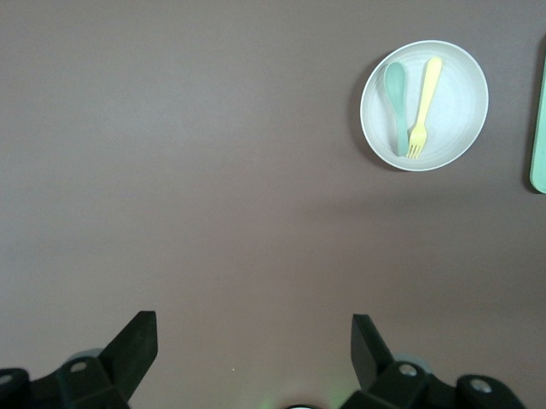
Of the spot at <90, 92> and the spot at <107, 320>, which sits deeper in the scene? -> The spot at <107, 320> is the farther one.
Could you estimate how far the spot at <384, 141> is from the camera? -> It's about 557 millimeters away.
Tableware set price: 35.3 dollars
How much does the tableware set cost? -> The tableware set costs 35.3 dollars.
How far is it from the spot at <107, 320> over to the plate seen at <460, 112>? -> My estimate is 761 millimeters.
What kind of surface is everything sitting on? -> A plain, smooth greyish surface
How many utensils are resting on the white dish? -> There are two utensils on the dish.
The spot at <421, 273> is less than 300 millimeters from camera, true? -> No
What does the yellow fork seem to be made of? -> Probably plastic
